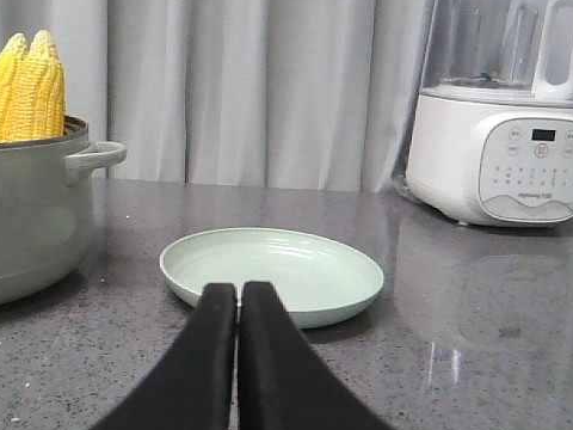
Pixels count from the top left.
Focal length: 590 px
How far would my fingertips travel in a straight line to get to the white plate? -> 0.433m
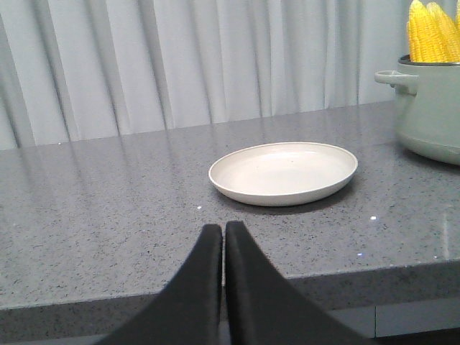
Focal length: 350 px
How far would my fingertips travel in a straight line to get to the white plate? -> 0.398m
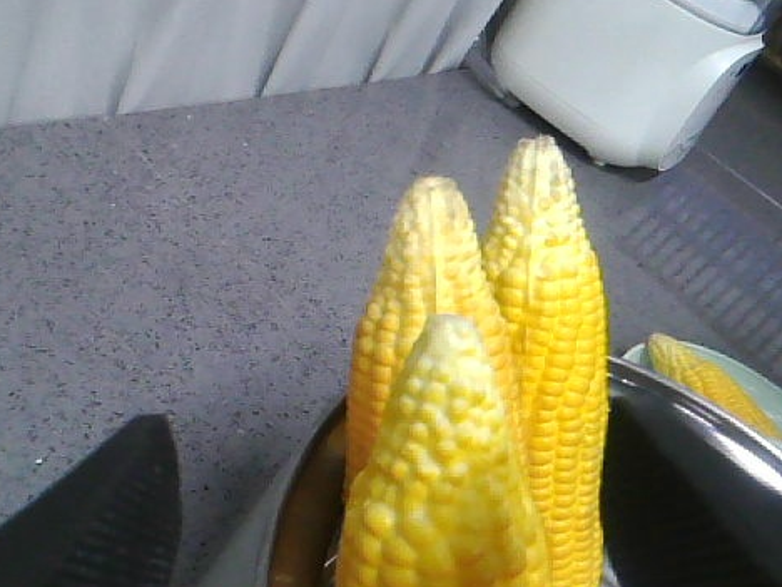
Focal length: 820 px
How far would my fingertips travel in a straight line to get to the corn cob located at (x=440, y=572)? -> 0.032m
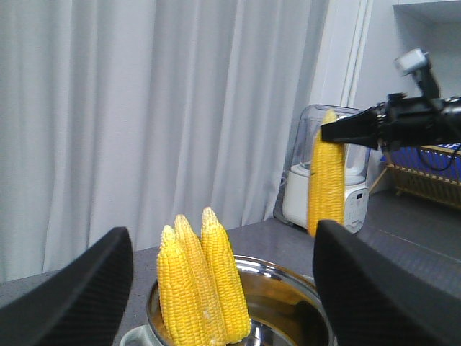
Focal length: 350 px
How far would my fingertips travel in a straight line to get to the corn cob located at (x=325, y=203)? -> 0.363m
